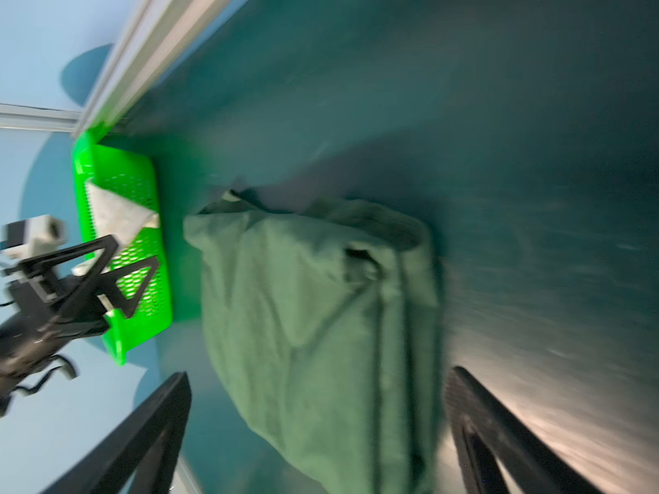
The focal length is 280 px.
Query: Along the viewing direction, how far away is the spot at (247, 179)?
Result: The range from the camera to the spot at (247, 179) is 11 in.
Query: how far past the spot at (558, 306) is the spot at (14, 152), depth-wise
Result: The difference in camera distance, the spot at (14, 152) minus the spot at (558, 306), is 13 in.
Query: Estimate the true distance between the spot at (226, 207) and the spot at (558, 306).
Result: The spot at (558, 306) lies at a distance from the spot at (226, 207) of about 10 in.
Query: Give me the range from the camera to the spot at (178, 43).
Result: The camera's distance to the spot at (178, 43) comes out to 8 in.
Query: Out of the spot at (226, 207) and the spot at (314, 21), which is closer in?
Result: Depth-wise, of the spot at (226, 207) and the spot at (314, 21), the nearer is the spot at (314, 21).
